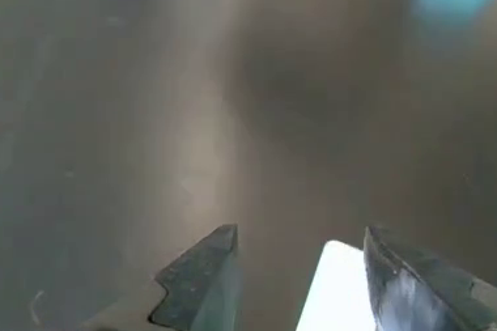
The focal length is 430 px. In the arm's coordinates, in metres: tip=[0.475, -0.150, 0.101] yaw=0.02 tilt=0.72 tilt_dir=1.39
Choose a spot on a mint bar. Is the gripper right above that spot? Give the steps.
Mint bar: at (332, 317)
Going straight down, the gripper lands at: (252, 285)
Error right in the image ≈ 0.039 m
Error up in the image ≈ -0.015 m
Image right, in the arm's axes = (cos(yaw), sin(yaw)) = (cos(0.02), sin(0.02)) = (1.000, 0.020)
Image up, in the arm's axes = (-sin(yaw), cos(yaw)) = (-0.020, 1.000)
Move = error right * image right + error up * image up = 0.039 * (1.000, 0.020) + (-0.015) * (-0.020, 1.000) = (0.039, -0.014) m
Goal = tip + move = (0.475, -0.150) + (0.039, -0.014) = (0.514, -0.164) m
Distance to move = sqrt(0.039^2 + (-0.014)^2) = 0.041 m
Lined up (within 0.02 m)? 0.041 >= 0.02, so no
